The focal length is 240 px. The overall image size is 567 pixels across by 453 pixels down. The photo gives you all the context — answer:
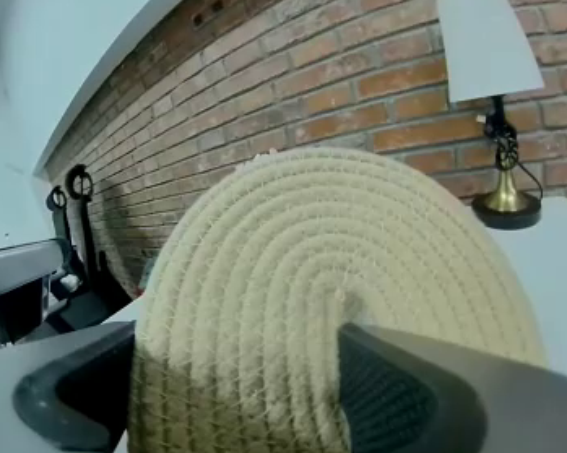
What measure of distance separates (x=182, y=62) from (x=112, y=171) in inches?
29.42

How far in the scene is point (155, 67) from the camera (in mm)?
662

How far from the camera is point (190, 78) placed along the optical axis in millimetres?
631

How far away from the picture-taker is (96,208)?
1.311 meters

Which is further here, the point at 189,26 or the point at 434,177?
the point at 189,26

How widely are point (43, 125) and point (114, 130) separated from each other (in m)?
0.745

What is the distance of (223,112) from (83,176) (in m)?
0.906

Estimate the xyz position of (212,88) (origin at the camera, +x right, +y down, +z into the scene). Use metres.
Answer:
(-0.196, -0.400, 0.617)

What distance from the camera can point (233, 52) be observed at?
54.6 cm

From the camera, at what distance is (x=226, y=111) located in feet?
2.071

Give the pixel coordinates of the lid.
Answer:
(312,333)

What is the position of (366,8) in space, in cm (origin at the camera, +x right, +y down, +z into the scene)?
(19.1, -43.7, 39.3)

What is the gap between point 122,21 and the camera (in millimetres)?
469

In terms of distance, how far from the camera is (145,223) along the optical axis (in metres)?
1.064

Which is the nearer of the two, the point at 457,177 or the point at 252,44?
the point at 457,177

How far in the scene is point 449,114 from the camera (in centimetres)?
42.8

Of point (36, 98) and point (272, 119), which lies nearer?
point (272, 119)

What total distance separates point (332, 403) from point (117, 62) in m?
1.069
